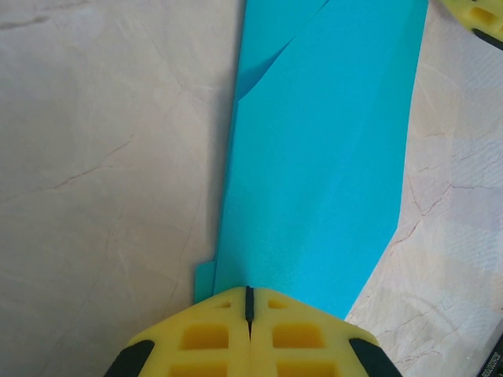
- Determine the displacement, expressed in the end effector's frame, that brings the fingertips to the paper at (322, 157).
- The gripper should go 1.0 inches to the right, 1.5 inches up and 1.1 inches forward.
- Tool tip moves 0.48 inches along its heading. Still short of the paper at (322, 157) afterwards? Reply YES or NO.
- YES
